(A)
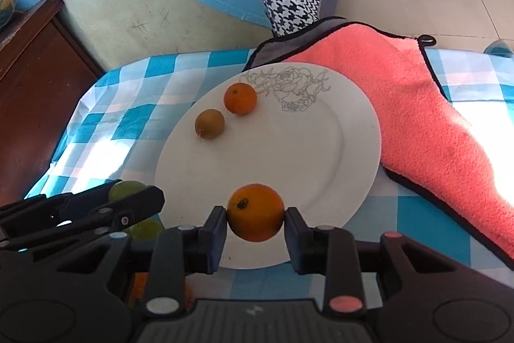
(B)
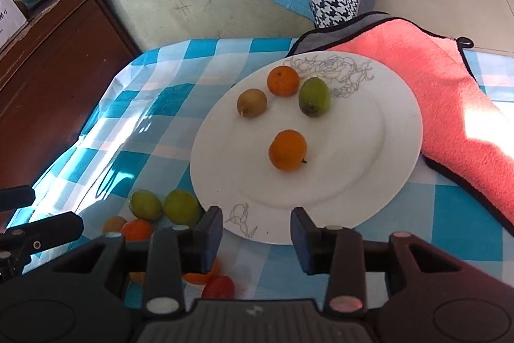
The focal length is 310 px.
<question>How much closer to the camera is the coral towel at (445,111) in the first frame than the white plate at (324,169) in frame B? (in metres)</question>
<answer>0.04 metres</answer>
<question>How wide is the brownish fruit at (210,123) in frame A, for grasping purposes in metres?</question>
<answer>About 0.03 metres</answer>
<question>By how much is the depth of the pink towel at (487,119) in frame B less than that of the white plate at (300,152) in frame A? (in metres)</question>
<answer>0.08 metres</answer>
